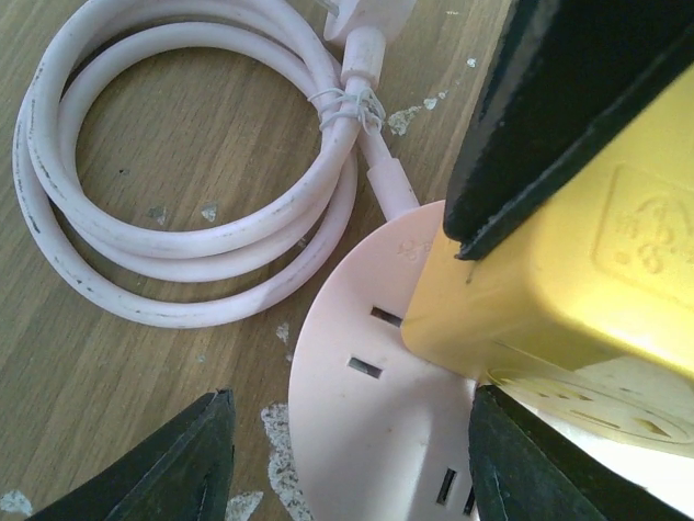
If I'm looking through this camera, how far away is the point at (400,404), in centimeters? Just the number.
9.5
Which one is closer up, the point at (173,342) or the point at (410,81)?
point at (173,342)
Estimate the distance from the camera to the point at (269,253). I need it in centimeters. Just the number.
12.3
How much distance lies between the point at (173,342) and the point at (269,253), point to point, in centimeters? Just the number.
3.7
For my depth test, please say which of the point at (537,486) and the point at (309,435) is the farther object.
point at (309,435)
